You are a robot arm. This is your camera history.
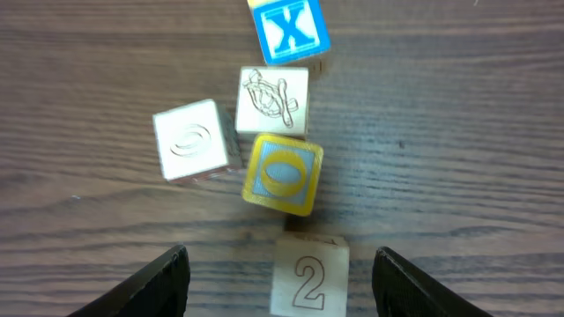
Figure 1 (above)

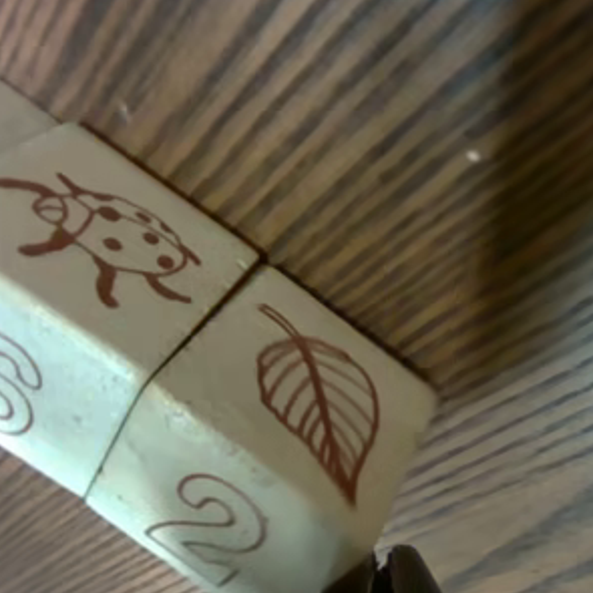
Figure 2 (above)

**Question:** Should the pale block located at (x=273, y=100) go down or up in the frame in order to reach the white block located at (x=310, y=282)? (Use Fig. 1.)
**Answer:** down

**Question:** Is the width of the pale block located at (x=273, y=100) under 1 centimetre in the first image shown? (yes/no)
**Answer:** no

